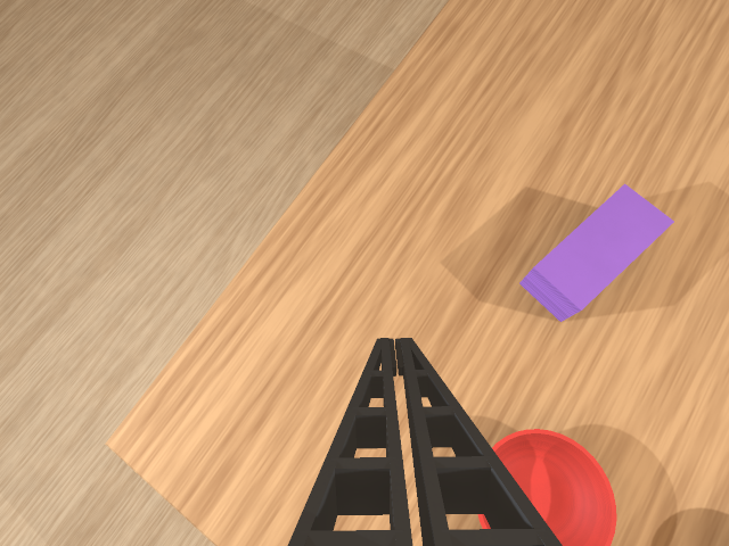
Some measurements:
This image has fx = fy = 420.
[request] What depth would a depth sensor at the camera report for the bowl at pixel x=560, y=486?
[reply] 30.8cm
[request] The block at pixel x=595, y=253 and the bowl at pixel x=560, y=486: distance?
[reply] 17.6cm
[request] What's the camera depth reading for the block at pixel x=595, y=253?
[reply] 31.8cm
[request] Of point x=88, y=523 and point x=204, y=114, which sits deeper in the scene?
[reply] Point x=204, y=114
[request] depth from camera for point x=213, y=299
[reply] 113.7cm
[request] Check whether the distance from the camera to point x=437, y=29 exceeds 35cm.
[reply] Yep
